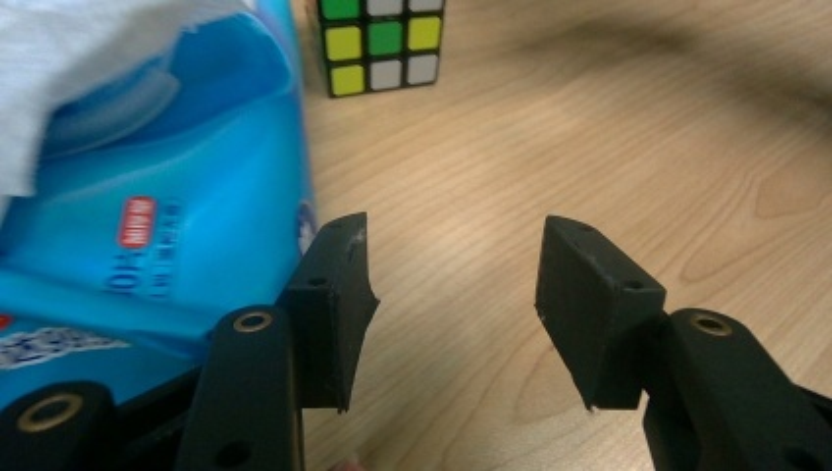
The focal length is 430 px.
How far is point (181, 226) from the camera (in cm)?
9.5
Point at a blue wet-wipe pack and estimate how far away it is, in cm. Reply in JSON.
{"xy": [159, 234], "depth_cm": 9.3}
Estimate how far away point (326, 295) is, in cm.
7.3
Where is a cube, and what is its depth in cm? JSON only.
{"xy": [379, 34], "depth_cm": 18.9}
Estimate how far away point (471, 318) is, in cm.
14.8
